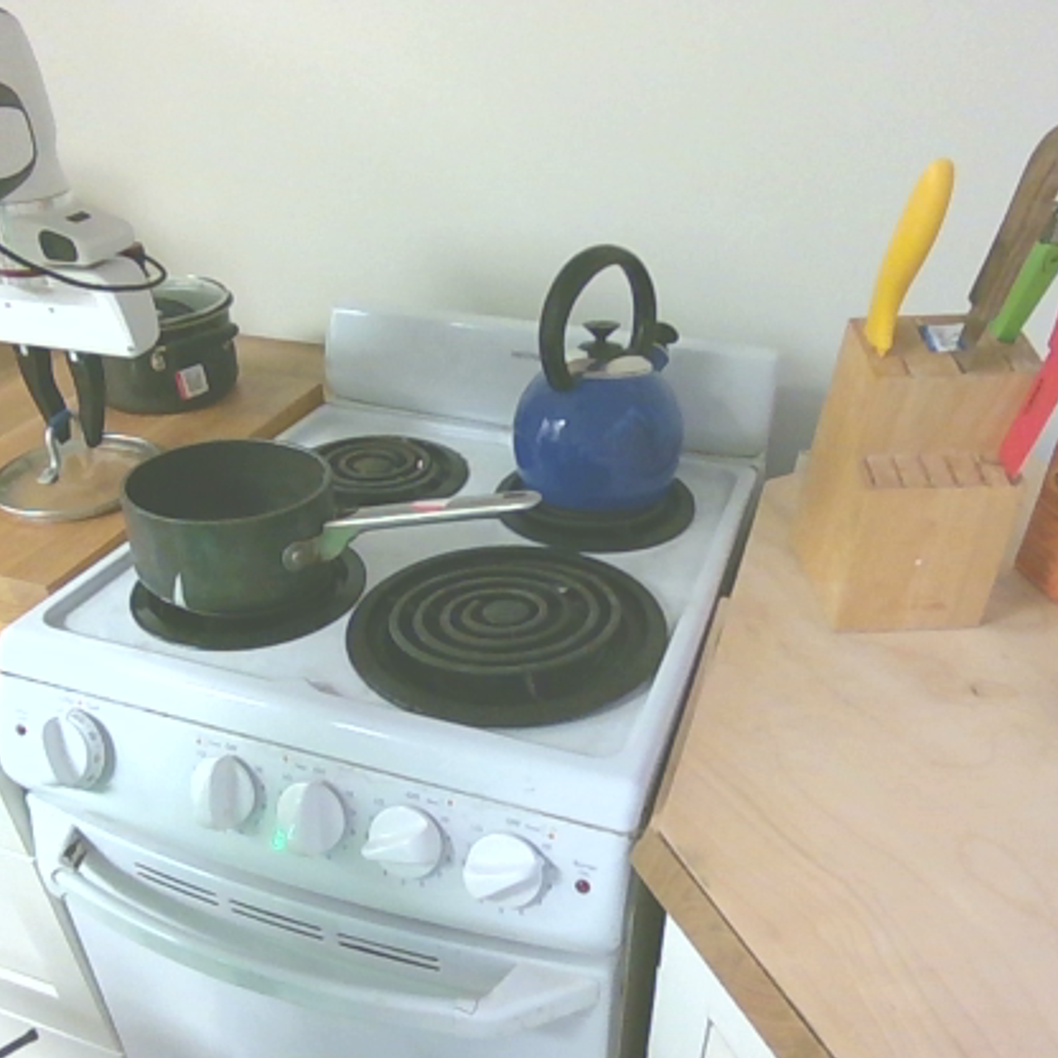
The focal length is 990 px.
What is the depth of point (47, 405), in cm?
88.5
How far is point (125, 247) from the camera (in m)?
0.799
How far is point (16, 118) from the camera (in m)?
0.698
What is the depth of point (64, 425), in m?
0.909
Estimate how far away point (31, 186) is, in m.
0.758
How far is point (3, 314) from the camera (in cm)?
83.5
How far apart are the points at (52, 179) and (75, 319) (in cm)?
10.6
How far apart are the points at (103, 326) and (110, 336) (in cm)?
1.0
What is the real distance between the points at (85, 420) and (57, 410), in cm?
3.8
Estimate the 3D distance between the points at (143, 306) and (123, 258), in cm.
4.0
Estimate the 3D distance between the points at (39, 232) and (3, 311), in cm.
10.4
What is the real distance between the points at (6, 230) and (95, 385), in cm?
14.7
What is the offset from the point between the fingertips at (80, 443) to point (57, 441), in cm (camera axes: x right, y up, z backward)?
-1.8, 0.1, 0.7
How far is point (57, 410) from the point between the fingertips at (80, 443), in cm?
3.5
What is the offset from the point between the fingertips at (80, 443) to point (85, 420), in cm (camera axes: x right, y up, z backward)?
1.8, 1.5, 3.1
